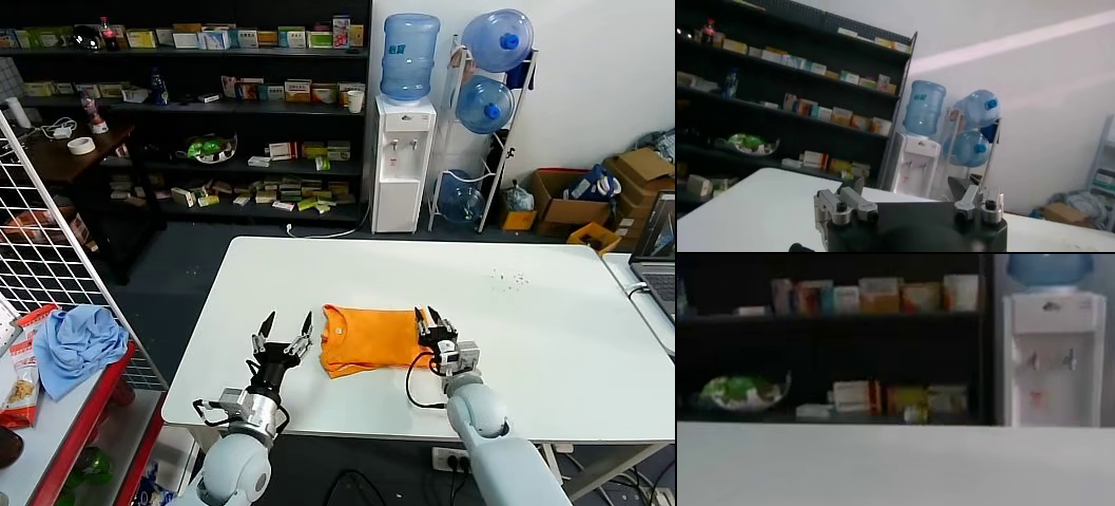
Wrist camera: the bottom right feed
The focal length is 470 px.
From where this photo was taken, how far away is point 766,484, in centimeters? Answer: Roughly 42.9 centimeters from the viewpoint.
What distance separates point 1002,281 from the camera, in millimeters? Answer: Maybe 1604 millimeters.
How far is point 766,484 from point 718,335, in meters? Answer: That's roughly 1.751 meters.
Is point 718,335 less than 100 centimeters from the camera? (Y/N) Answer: N
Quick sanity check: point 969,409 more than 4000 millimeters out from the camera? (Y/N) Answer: N
